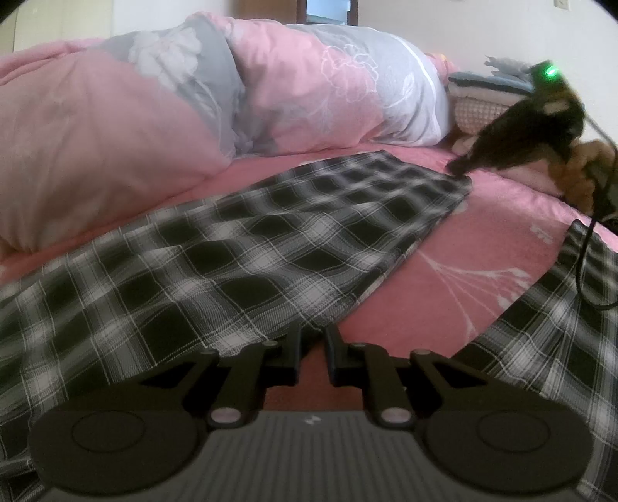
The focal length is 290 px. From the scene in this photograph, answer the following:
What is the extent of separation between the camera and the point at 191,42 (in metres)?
0.251

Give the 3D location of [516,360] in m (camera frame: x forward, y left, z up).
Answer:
(0.150, -0.138, -0.065)

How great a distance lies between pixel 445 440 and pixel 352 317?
6.12 inches

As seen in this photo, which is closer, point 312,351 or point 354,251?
point 312,351

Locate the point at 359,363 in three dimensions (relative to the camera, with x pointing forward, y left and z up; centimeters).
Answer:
(9.5, -1.6, -3.4)

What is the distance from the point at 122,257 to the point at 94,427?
22.5 centimetres

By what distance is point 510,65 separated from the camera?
13.93 inches

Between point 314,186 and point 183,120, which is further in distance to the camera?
point 314,186

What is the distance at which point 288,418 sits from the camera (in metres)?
0.059

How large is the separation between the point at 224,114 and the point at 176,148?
89 mm

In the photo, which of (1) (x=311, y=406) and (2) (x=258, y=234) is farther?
(2) (x=258, y=234)

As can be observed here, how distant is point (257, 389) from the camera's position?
7.4 cm

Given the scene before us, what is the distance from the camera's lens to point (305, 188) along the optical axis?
1.175ft

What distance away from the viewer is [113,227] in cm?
29.0

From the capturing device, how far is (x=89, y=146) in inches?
8.17

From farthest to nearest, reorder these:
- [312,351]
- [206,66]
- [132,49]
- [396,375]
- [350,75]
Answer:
1. [350,75]
2. [206,66]
3. [132,49]
4. [312,351]
5. [396,375]

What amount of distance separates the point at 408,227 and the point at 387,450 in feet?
0.869

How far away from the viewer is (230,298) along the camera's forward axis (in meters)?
0.197

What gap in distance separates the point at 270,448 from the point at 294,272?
179 millimetres

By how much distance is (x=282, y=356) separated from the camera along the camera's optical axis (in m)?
0.099

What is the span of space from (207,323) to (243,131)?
1.091 ft

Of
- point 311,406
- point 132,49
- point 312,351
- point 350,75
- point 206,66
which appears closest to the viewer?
point 311,406

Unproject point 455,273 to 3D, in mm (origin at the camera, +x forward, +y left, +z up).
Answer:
(240, -131, -9)
